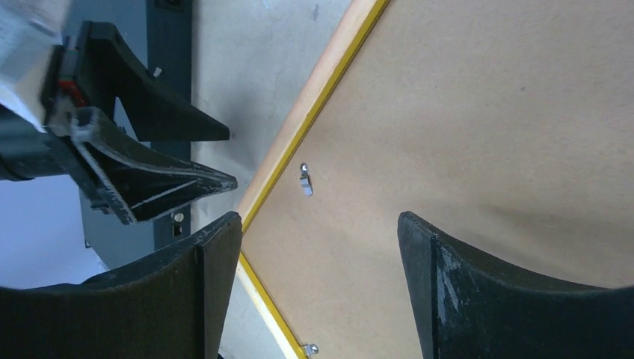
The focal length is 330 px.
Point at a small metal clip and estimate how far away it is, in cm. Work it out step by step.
Position in the image: (304, 176)
Endpoints: (301, 164), (308, 196)
Size in the image = sqrt((308 - 301)^2 + (196 - 164)^2) = 33 px
True size: about 2.4 cm
Depth = focal length * true size / size in the image = 330 * 2.4 / 33 = 24.0 cm
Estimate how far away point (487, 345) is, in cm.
7.1
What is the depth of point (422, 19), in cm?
16.9
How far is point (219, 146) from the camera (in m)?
0.318
